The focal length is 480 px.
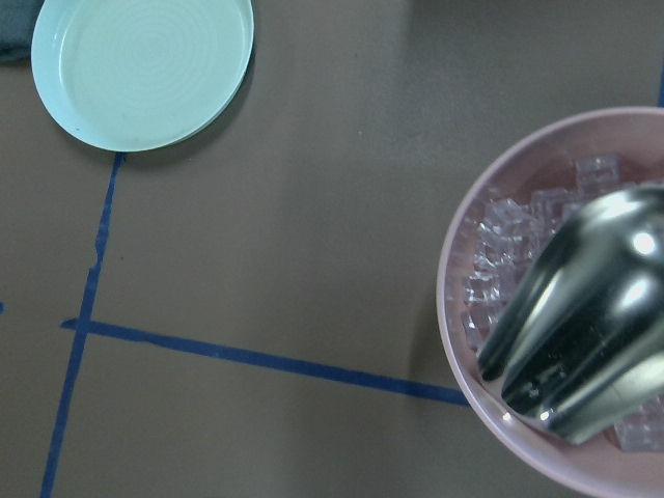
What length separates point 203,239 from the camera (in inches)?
14.72

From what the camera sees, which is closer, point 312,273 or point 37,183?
point 312,273

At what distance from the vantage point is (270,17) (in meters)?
0.389

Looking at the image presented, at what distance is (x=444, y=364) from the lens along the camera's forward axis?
0.340 meters

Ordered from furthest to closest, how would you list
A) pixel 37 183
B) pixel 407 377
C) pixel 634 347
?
pixel 37 183 → pixel 407 377 → pixel 634 347

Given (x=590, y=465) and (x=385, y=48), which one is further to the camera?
(x=385, y=48)

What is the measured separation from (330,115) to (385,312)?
0.515 feet

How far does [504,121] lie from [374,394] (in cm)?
22.2

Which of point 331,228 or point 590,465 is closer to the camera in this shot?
point 590,465

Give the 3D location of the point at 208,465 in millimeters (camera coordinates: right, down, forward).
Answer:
(-92, 160, 353)

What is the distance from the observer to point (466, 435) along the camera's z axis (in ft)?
1.092

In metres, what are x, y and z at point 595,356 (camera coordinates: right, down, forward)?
(0.141, 0.059, 0.259)

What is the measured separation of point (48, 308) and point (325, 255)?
227 millimetres

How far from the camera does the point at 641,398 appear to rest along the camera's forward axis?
250mm

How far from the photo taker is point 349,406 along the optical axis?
0.345 metres

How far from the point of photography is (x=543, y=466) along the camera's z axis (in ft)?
0.781

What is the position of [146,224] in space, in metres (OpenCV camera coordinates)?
(-0.148, -0.018, 0.381)

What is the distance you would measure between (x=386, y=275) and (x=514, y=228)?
3.77 inches

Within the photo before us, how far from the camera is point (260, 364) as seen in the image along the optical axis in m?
0.357

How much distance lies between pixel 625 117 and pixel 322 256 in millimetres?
210

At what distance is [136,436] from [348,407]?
162 millimetres

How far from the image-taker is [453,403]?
33.6 centimetres

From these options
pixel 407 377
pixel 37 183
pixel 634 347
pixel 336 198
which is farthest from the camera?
pixel 37 183
